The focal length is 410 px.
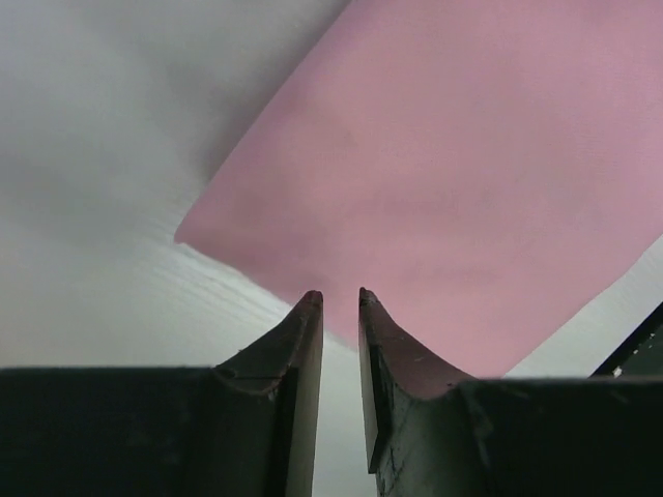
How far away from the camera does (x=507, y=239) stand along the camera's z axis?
0.726 feet

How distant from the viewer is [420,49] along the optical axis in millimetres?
169

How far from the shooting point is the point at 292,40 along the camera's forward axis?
16.2cm

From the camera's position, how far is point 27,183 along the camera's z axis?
0.163 m

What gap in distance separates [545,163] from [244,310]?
0.564ft

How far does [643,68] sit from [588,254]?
0.332 ft

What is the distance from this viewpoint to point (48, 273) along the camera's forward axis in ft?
0.591

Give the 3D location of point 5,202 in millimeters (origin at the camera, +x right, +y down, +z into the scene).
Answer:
(-136, -19, 164)

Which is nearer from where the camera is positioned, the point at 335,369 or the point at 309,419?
the point at 309,419

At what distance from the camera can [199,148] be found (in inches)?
6.76

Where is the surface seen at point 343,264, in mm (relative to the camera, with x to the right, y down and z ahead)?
(3, 8, 207)

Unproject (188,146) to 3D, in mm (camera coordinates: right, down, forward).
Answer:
(-63, -43, 171)

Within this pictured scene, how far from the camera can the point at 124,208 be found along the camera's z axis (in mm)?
176

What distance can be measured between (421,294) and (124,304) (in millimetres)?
152

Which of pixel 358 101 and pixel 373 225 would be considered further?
pixel 373 225

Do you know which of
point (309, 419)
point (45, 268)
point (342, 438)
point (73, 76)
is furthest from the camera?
point (342, 438)

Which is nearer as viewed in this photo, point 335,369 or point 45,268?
point 45,268

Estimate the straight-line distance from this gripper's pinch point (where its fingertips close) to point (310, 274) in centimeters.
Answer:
5.9

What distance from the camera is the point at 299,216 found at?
19.1cm

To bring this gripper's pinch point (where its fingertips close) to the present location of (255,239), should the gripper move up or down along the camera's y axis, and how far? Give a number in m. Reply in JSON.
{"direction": "up", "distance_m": 0.024}

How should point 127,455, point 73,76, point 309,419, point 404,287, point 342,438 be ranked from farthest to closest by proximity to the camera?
point 342,438 → point 404,287 → point 73,76 → point 309,419 → point 127,455

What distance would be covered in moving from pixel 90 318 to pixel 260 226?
0.094m

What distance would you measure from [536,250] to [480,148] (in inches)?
2.93

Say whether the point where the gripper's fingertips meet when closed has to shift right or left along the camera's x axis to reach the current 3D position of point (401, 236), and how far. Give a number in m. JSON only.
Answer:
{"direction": "right", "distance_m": 0.032}

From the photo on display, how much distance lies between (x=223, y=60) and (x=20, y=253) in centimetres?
12.1

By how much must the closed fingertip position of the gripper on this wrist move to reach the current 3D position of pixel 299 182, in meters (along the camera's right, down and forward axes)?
(-0.018, -0.049, 0.034)

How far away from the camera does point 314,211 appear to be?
191 millimetres
